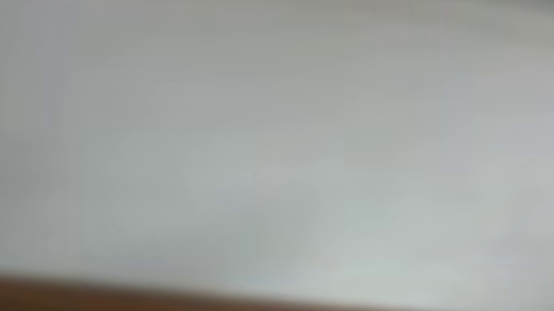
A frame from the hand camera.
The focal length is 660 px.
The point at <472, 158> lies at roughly 70 cm from the camera.
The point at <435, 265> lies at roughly 78 cm from the camera.
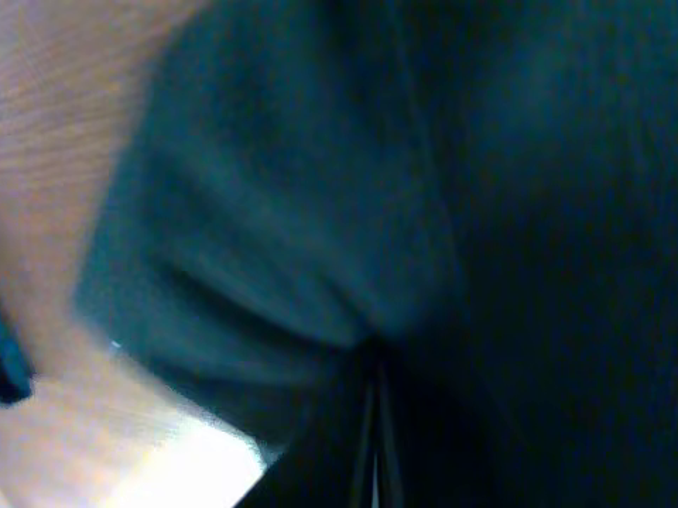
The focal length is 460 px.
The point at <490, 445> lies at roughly 13 cm from the camera.
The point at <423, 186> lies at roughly 12 cm from the camera.
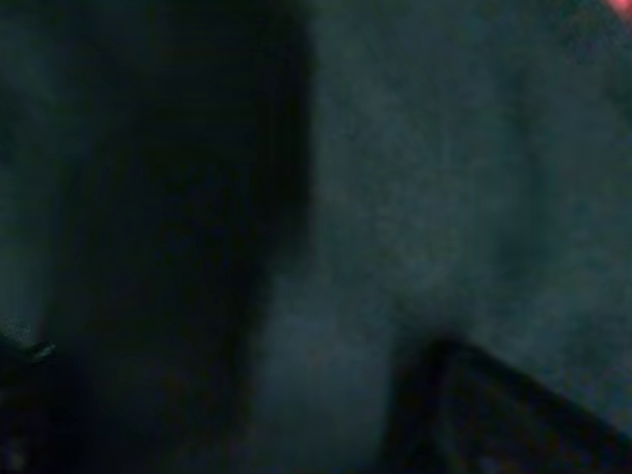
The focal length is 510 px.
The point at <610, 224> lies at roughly 10 cm from the camera.
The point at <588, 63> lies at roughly 11 cm from the camera.
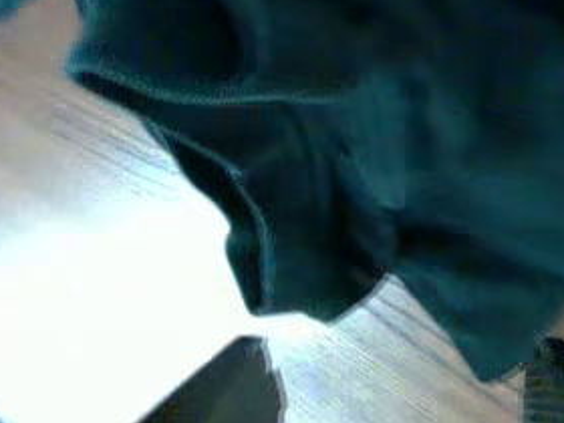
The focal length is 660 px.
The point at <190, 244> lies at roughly 34 cm from the camera.
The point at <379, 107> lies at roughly 18 cm from the camera.
